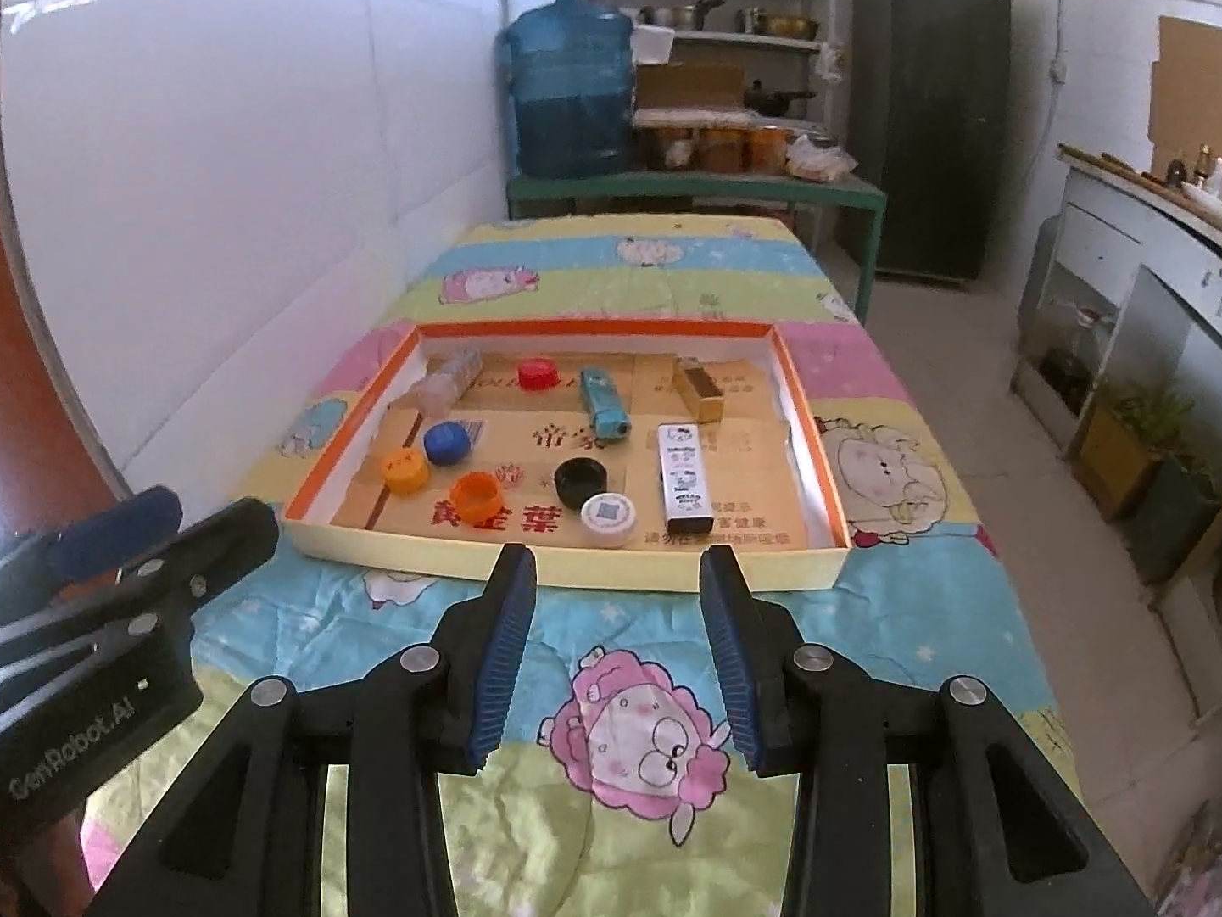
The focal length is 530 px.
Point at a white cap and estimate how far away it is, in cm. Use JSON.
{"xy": [610, 517], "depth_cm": 27.5}
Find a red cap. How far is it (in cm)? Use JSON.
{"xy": [534, 371], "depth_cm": 38.9}
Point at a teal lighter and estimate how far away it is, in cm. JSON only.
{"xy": [605, 410], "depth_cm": 33.8}
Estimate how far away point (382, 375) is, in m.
0.365
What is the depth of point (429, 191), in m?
0.648
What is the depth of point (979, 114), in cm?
144.9
